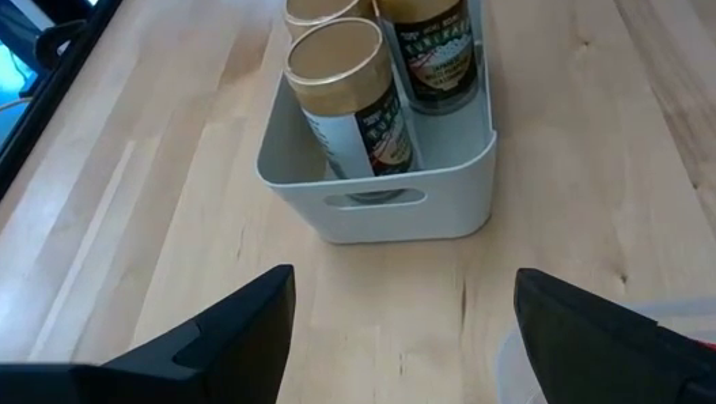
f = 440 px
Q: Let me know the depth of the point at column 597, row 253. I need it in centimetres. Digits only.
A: 25.6
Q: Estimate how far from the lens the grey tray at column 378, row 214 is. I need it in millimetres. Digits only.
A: 263
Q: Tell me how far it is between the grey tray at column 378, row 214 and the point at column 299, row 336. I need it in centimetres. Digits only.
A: 9.6
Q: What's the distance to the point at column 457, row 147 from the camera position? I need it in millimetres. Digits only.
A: 326
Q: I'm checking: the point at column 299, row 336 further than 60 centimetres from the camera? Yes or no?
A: no
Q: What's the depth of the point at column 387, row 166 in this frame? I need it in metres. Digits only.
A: 0.289
